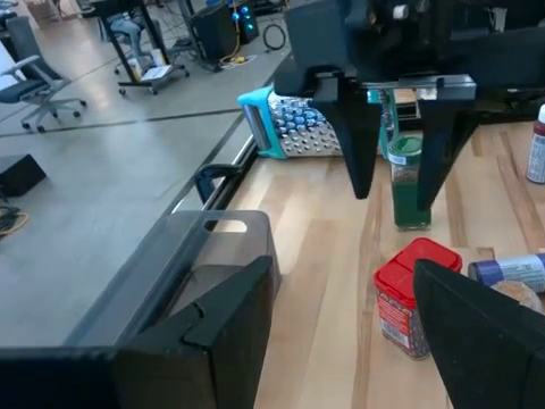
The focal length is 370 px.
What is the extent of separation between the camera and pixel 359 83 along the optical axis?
24.0 cm

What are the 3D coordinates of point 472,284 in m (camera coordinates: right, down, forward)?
(0.047, 0.019, 0.081)

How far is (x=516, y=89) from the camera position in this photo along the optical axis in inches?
6.74

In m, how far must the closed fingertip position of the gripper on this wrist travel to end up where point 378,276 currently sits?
0.198

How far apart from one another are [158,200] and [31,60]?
2536mm

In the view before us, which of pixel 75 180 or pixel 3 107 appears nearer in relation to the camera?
pixel 75 180

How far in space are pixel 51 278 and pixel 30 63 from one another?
274.1 cm

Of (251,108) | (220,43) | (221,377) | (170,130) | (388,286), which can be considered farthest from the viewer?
(220,43)

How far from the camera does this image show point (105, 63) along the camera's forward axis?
498.2 cm

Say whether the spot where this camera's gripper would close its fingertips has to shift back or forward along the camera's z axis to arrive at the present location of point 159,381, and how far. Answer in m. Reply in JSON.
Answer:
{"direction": "back", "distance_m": 0.062}

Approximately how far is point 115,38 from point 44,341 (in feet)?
10.633

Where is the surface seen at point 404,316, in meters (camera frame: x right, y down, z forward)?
(0.104, 0.088, 0.278)

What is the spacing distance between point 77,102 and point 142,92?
72.9 cm

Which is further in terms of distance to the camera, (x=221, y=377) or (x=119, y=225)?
(x=119, y=225)

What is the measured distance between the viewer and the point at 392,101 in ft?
1.848

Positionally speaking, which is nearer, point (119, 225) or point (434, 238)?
point (434, 238)

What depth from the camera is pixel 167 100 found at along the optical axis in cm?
374.3

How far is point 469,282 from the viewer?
0.082 meters

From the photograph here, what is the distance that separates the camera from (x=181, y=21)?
4576 millimetres

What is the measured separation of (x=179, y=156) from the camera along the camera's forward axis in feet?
8.913

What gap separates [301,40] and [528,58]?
11.0 cm

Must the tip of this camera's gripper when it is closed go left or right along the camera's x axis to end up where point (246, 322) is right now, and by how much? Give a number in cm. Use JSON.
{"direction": "left", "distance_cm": 2.7}

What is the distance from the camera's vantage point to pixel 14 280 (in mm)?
2065

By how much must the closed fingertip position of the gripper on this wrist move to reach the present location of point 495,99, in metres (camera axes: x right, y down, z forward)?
(0.101, -0.078, 0.082)

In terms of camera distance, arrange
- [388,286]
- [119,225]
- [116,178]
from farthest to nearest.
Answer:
1. [116,178]
2. [119,225]
3. [388,286]

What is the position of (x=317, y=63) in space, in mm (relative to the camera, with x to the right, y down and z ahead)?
(24, -76, 196)

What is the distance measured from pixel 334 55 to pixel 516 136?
18.55 inches
